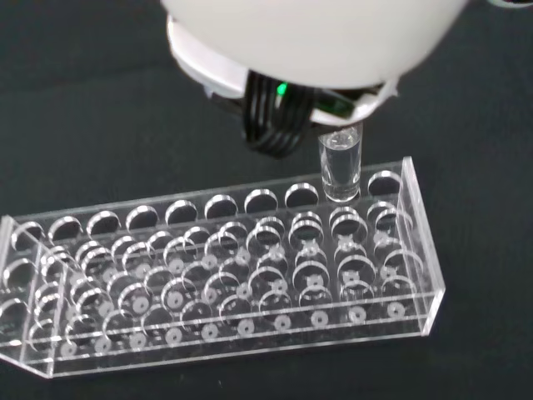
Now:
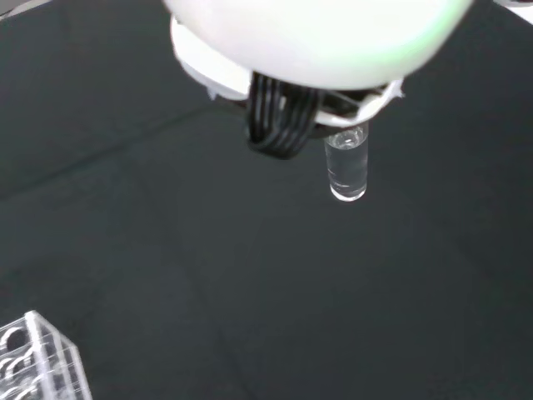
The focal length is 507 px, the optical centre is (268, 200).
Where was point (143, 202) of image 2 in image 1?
[503, 80]
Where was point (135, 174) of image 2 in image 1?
[493, 44]
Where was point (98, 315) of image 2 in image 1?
[437, 196]
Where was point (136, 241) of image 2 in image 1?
[490, 123]
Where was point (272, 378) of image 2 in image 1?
out of view
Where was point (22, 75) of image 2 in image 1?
out of view
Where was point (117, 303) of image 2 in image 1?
[462, 189]
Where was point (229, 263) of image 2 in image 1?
out of view
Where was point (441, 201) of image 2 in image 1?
out of view
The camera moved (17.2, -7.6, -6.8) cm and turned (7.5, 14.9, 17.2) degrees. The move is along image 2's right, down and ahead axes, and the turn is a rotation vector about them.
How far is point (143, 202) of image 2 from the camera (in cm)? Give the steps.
Same point in image 1: (503, 80)
Lens distortion: small
Without the rotation = (503, 80) rotated by (-7.5, -14.9, -17.2) degrees = (324, 115)
Parallax in x = 324 - 143 = 181 px
Pixels from centre = 324 - 268 = 56 px
Depth = (focal length × move right - pixels from centre × move ahead) / parallax = (507 × 17.2 - 56 × (-6.8)) / 181 = (8720.4 - (-380.8)) / 181 = 9101.2 / 181 = 50.3 cm
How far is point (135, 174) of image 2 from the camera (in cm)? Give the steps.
Same point in image 1: (493, 44)
Lens distortion: small
Without the rotation = (493, 44) rotated by (-7.5, -14.9, -17.2) degrees = (305, 86)
Parallax in x = 305 - 135 = 170 px
Pixels from centre = 305 - 268 = 37 px
Depth = (focal length × move right - pixels from centre × move ahead) / parallax = (507 × 17.2 - 37 × (-6.8)) / 170 = (8720.4 - (-251.6)) / 170 = 8972 / 170 = 52.8 cm
